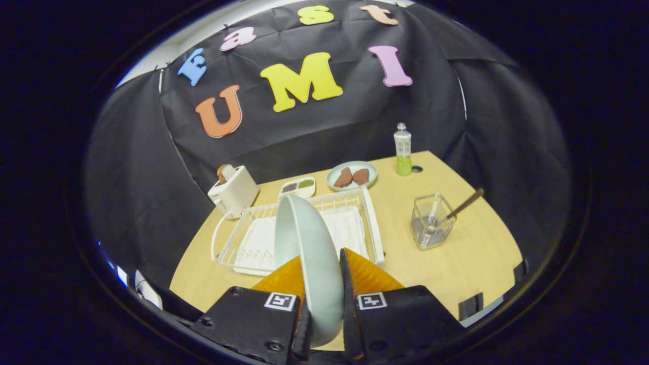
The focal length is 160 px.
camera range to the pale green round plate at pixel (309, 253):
9 cm
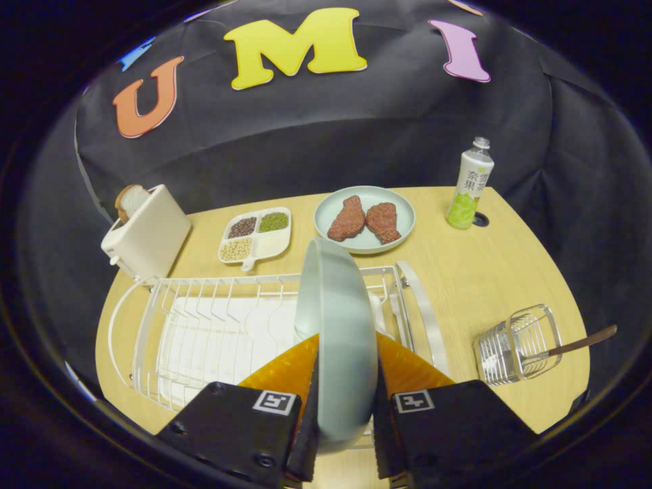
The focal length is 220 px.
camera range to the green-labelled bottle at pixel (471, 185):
31 cm
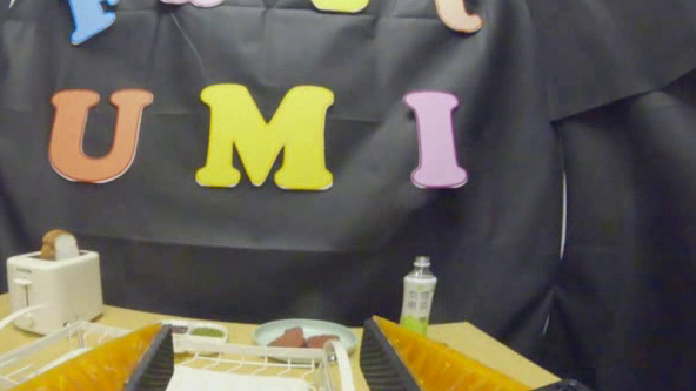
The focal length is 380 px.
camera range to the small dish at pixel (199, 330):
67 cm
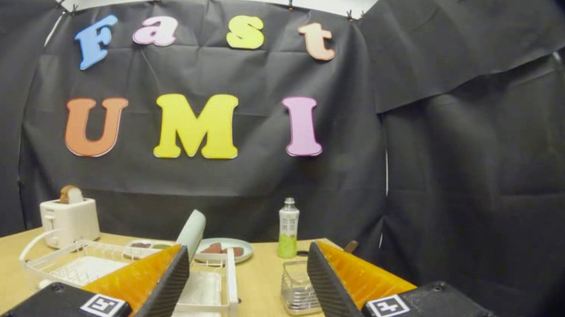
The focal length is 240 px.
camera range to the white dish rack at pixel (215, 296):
38 cm
